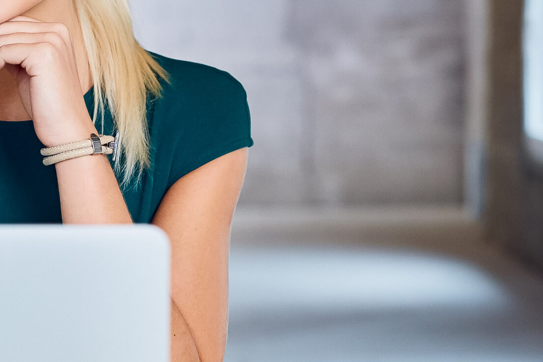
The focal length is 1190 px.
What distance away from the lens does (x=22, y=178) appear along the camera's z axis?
4.62 feet

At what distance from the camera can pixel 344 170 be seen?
9.46 meters

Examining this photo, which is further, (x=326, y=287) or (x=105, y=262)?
(x=326, y=287)

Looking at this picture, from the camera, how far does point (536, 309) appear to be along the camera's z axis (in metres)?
5.96

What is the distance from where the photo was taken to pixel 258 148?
9294 millimetres

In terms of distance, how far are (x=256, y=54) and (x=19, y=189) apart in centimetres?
797

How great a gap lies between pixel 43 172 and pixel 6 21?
0.21 m

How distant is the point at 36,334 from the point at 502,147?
7.22 metres

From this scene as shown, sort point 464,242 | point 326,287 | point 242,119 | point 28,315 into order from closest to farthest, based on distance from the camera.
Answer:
point 28,315 → point 242,119 → point 326,287 → point 464,242

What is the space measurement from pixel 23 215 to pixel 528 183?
19.8 ft

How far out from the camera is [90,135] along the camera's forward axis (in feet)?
3.94

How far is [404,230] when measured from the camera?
8518mm

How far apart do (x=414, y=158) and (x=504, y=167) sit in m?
1.88

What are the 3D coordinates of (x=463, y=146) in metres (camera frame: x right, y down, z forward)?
(1.49, -0.28, 9.56)

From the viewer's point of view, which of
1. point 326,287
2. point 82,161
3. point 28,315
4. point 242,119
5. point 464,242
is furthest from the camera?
point 464,242

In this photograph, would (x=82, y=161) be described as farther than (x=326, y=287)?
No

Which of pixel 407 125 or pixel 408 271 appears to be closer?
pixel 408 271

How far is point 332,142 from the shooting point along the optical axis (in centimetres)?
944

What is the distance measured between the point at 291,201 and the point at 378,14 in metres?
1.61

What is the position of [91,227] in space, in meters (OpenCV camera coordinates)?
(-0.11, 0.03, 0.70)

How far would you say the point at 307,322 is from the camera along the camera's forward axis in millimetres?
5623

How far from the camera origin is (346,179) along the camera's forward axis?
9.47 m

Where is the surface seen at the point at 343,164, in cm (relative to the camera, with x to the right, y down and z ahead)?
(56, -13, 947)
